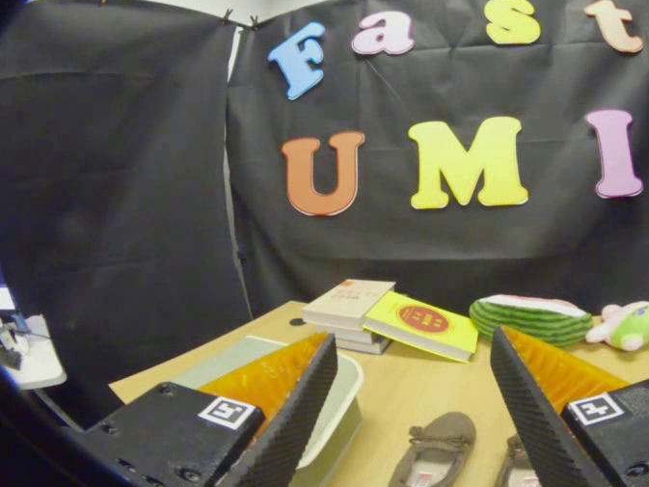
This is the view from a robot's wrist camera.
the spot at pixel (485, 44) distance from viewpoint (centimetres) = 70.3
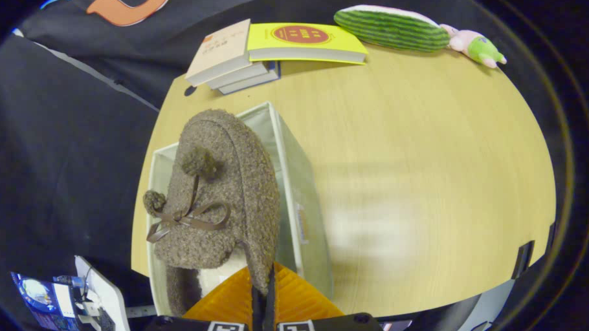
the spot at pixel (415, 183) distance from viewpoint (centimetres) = 29.7
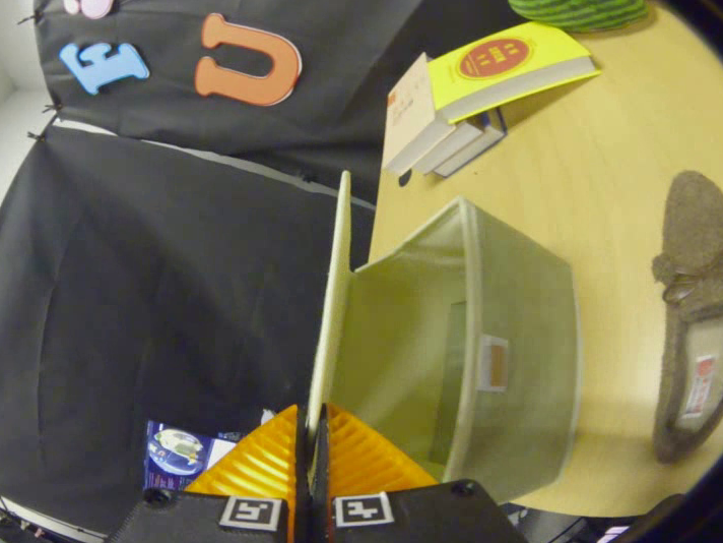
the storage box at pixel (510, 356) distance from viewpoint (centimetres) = 21.0
